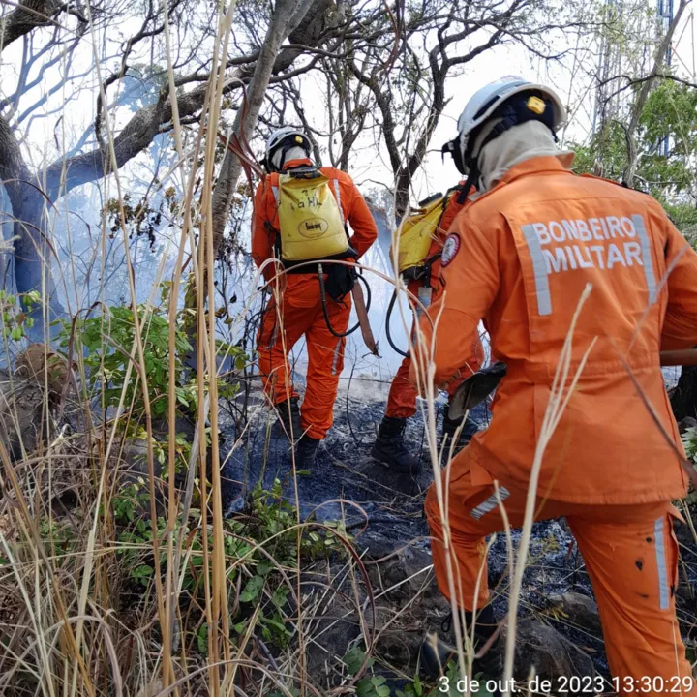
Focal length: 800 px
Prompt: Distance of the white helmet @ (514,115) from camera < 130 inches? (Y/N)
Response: Y

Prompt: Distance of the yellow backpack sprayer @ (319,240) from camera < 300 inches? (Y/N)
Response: Y

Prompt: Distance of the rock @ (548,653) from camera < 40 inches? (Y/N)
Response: N

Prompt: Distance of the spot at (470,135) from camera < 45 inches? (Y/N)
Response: N

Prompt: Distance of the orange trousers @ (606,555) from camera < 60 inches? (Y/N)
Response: N

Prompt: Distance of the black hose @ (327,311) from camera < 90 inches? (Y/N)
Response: N

